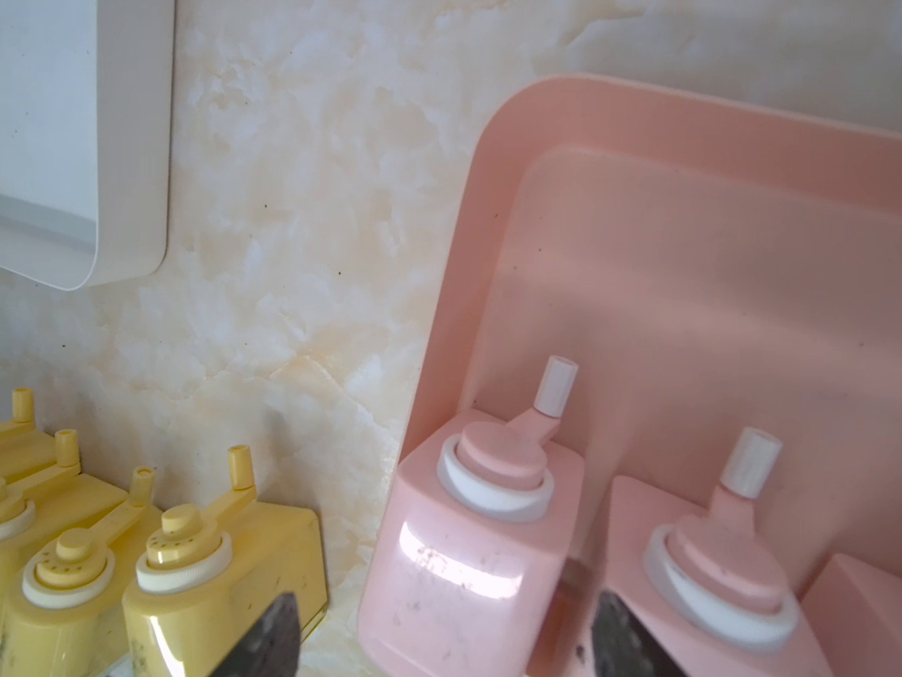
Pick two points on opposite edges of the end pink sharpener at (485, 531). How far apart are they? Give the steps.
Actual size ≈ 5.1 cm
Opposite edges: (388, 503), (567, 555)
Size in the image = √((567 − 388)² + (555 − 503)²) = 186 px
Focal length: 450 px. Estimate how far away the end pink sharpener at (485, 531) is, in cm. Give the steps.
Distance = focal length × actual size / size in the image = 450 × 5.1 / 186 = 12.3 cm
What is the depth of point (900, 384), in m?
0.14
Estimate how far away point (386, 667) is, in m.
0.14
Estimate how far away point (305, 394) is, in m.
0.23
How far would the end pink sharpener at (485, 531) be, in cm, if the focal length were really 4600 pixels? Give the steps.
Distance = focal length × actual size / size in the image = 4600 × 5.1 / 186 = 126.1 cm
